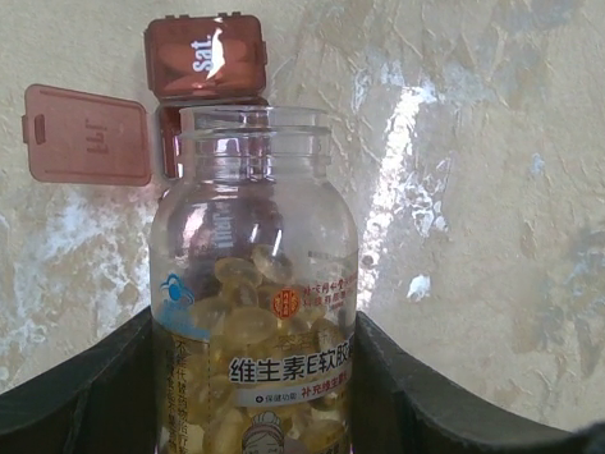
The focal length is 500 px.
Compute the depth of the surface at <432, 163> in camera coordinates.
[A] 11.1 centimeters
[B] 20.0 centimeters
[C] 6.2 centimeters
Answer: [B] 20.0 centimeters
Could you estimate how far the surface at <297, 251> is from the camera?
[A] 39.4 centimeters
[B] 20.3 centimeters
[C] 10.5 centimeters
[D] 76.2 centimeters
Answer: [C] 10.5 centimeters
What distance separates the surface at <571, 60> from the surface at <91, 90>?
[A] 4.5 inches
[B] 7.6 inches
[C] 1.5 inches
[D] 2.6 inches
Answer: [B] 7.6 inches
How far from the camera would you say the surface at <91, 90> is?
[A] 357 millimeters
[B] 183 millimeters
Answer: [B] 183 millimeters
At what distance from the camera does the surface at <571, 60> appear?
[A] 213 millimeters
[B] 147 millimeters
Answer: [A] 213 millimeters
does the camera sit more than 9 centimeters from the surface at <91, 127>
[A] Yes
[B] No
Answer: [A] Yes
